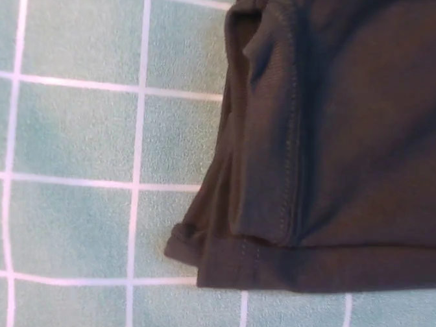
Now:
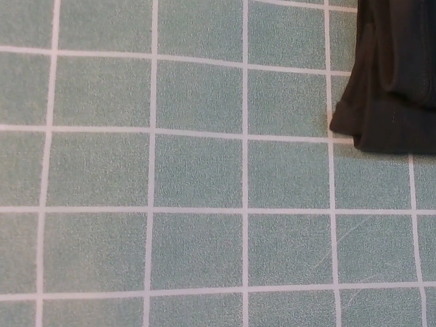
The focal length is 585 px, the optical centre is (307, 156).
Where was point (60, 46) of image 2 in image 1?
out of view
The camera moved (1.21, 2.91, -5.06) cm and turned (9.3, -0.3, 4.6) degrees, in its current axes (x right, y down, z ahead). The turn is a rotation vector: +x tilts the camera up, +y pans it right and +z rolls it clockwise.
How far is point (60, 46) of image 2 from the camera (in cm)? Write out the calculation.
In image 1: out of view, so can't triangulate
Estimated depth ~ 29.3 cm
